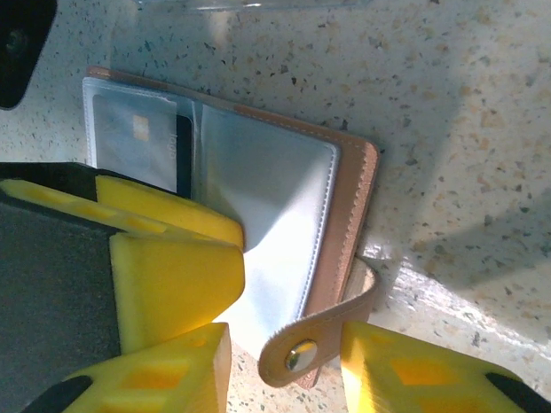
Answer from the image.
**Question:** Ranking the snap strap at (x=323, y=335) and the card holder at (x=270, y=198) by distance from the camera, which comes out farther?
**Answer:** The card holder

**Question:** What depth does the camera see the surface at (x=327, y=220) at?
**Answer:** 12.0cm

**Question:** Distance of the card holder at (x=270, y=198) relative to the surface at (x=327, y=220)?
**Answer:** 2.5cm

**Question:** Of the surface at (x=341, y=165) and the surface at (x=192, y=32), is the latter farther from the camera?
**Answer:** Yes

**Question:** Looking at this photo, what's the depth of the surface at (x=476, y=226)?
**Answer:** 9.6cm

**Question:** The surface at (x=395, y=264) is how far from the camera?
**Answer:** 11.3cm

**Question:** Compared with the surface at (x=233, y=225), is the surface at (x=28, y=222) farther from the camera?
**Answer:** No

**Question:** What distance is there between the surface at (x=233, y=225) and the snap strap at (x=323, y=335)?
**Answer:** 6.5cm

